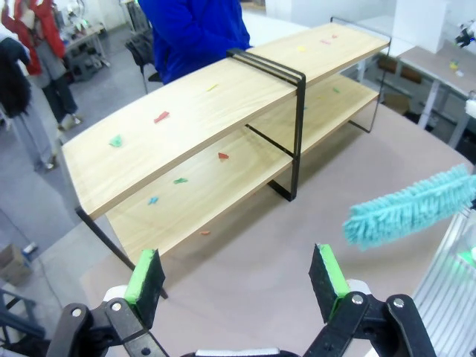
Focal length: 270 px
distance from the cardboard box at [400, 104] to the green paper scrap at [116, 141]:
2502 mm.
